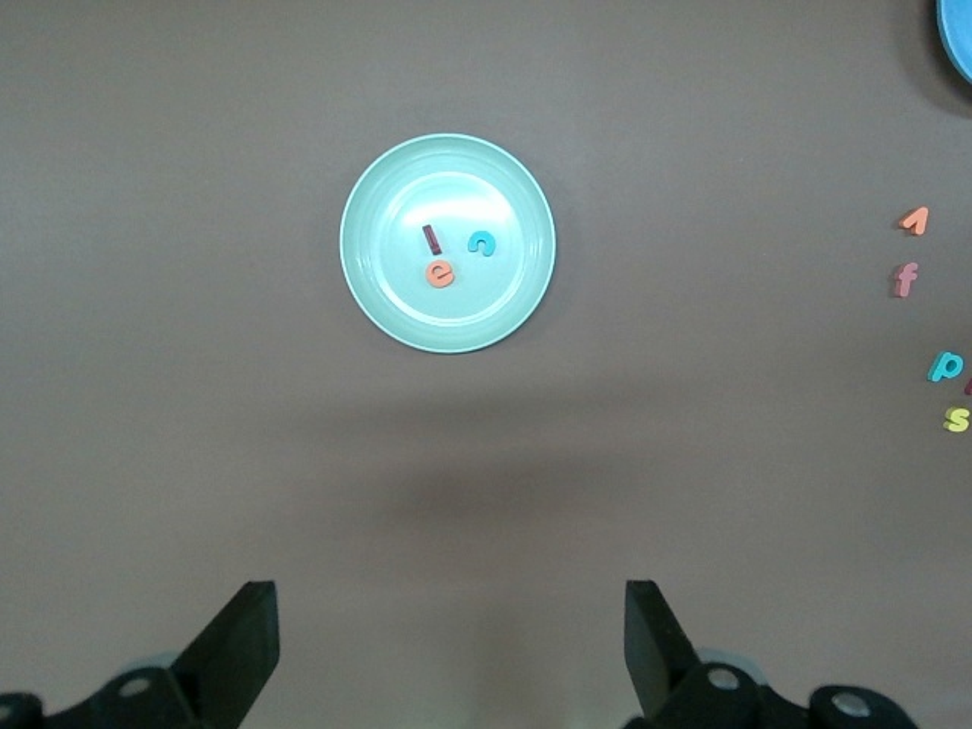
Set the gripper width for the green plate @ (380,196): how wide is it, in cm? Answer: The green plate @ (380,196): about 19.8 cm.
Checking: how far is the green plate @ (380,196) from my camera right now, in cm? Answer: Close to 54.6 cm.
